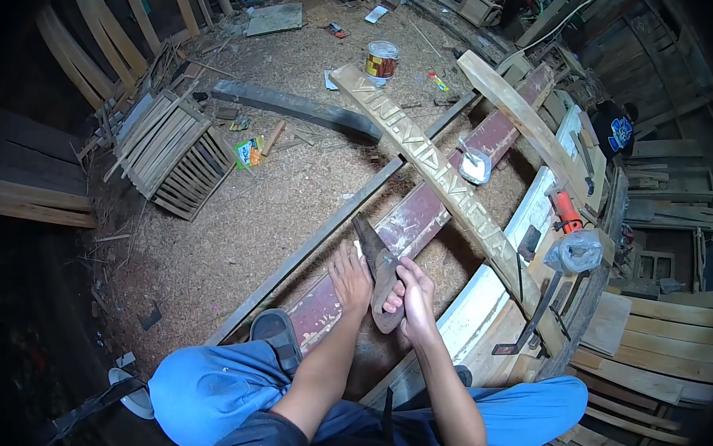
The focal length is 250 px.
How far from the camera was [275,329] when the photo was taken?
51.3cm

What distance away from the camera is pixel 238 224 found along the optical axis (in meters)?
1.160

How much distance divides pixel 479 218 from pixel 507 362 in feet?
1.652

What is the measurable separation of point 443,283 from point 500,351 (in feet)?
1.448

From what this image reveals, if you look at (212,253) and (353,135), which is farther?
(353,135)

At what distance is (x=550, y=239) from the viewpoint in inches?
27.46

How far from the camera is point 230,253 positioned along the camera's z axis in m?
1.130

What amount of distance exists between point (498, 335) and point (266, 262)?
99.7 centimetres

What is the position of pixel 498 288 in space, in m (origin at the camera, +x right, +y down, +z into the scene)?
(0.422, 0.195, 0.650)

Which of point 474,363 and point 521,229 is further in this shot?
point 521,229

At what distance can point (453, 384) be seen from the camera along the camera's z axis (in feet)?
0.997

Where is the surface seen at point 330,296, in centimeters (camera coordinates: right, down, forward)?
(-6.2, 17.5, 58.6)

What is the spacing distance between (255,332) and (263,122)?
1109 mm

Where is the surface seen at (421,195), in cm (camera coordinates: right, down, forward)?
(16.8, -7.2, 64.6)

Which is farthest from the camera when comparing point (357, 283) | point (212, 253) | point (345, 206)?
point (212, 253)

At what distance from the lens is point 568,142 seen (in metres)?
0.808

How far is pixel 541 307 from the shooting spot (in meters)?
0.582

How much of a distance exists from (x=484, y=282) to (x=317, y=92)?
1317 mm

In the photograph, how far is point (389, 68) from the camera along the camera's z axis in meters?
1.281

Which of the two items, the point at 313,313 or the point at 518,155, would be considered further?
the point at 518,155

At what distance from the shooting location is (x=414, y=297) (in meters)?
0.364

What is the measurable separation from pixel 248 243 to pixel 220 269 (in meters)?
0.196

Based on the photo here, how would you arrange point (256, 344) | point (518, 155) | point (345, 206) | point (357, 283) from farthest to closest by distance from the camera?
point (518, 155) > point (345, 206) > point (357, 283) > point (256, 344)
